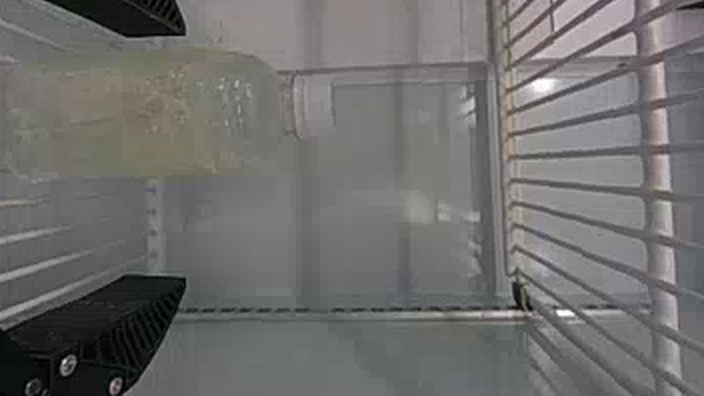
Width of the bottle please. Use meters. 0.057
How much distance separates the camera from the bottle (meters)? 0.190
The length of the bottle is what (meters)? 0.123
